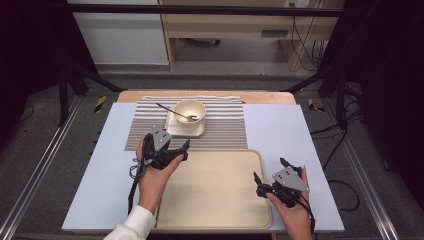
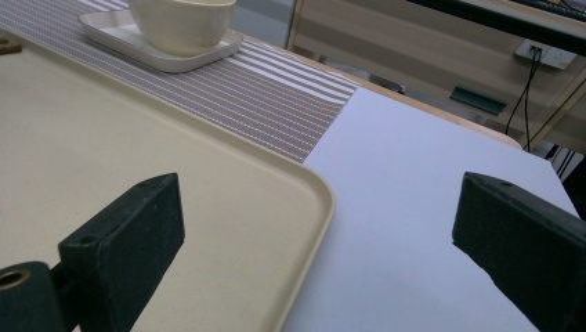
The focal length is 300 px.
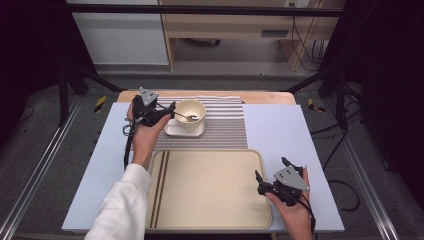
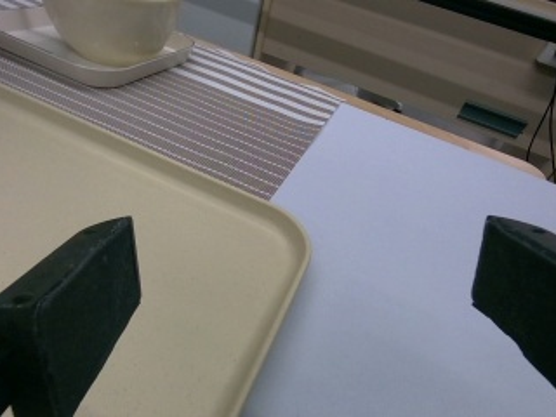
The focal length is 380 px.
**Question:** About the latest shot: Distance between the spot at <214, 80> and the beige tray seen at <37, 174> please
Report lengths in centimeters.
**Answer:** 21

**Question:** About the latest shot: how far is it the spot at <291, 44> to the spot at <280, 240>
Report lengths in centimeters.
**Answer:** 137

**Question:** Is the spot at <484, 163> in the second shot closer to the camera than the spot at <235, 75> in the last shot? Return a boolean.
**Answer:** true

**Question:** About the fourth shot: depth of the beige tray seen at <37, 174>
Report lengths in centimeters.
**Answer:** 21

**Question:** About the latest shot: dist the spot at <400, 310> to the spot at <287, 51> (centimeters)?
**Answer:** 141

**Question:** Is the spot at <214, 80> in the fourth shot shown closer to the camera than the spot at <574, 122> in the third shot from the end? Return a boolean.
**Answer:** true

